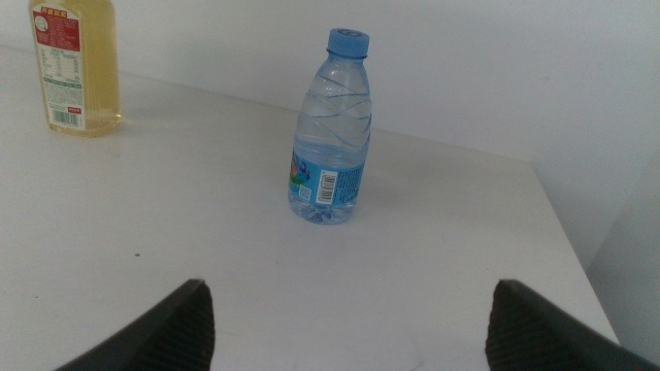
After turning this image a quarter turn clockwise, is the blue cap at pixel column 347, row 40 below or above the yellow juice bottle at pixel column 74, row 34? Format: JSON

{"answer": "below"}

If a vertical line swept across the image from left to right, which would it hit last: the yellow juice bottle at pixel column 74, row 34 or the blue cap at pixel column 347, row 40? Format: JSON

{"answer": "the blue cap"}

